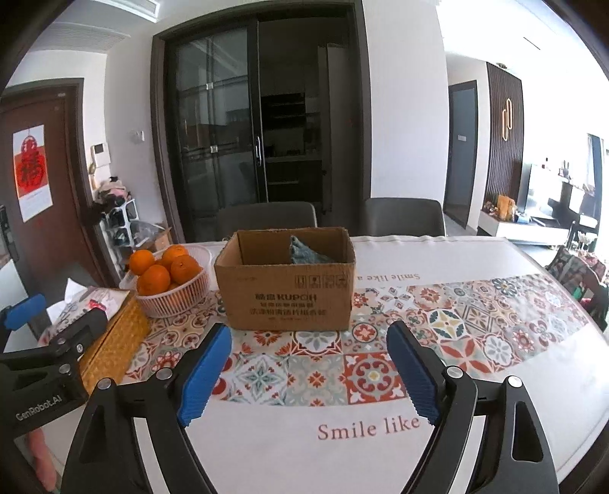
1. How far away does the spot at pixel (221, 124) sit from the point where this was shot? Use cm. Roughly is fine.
Around 137 cm.
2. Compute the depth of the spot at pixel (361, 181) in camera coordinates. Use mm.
Roughly 1533 mm from the viewpoint.
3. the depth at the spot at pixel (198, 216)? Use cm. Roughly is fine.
It's 172 cm away.
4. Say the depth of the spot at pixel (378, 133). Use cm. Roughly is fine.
Its depth is about 130 cm.
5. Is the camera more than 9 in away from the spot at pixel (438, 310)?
yes
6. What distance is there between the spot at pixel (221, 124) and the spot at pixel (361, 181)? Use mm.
About 1074 mm.
